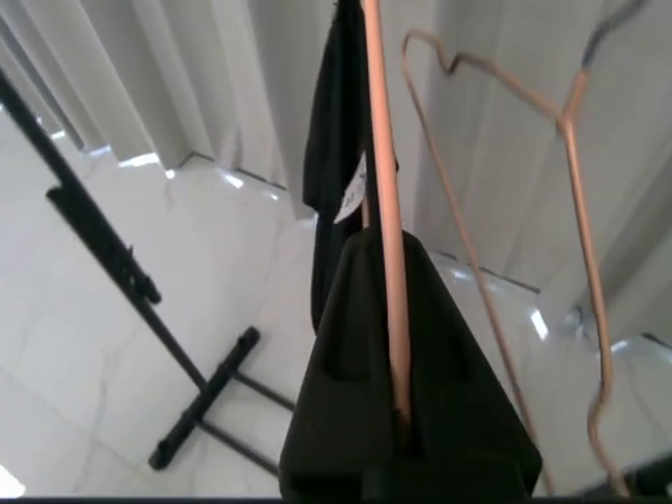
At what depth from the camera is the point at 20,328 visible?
129.8 cm

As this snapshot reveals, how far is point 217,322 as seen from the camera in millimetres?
1284

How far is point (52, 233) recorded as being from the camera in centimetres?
149.6

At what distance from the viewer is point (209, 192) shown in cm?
158.4

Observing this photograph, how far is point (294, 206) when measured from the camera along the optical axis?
1.44 meters

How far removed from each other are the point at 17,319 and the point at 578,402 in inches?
60.94

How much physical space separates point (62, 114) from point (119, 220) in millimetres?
458

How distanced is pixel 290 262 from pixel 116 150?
79.1 centimetres

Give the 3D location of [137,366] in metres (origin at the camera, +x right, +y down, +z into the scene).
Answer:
(-0.529, 0.305, 1.216)

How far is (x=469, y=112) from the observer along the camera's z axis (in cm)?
102.9

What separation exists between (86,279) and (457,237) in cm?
112.4

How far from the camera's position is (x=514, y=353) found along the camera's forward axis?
3.934ft

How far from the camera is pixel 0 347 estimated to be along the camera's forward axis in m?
1.26

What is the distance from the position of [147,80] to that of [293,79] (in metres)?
0.56

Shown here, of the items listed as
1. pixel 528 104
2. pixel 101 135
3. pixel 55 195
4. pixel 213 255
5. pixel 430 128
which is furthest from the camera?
pixel 101 135

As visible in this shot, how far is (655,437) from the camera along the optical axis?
1062mm

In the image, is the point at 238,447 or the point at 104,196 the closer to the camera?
the point at 238,447

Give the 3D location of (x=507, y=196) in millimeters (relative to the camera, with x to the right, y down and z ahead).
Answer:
(438, -141, 1152)

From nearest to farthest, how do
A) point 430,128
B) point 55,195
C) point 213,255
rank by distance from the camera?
point 55,195 → point 430,128 → point 213,255

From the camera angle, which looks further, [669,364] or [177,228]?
[177,228]

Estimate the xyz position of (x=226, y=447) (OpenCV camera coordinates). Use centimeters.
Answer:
(-26.1, 46.5, 108.2)

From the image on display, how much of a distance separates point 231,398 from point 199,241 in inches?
21.06

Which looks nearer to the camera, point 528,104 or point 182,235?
point 528,104
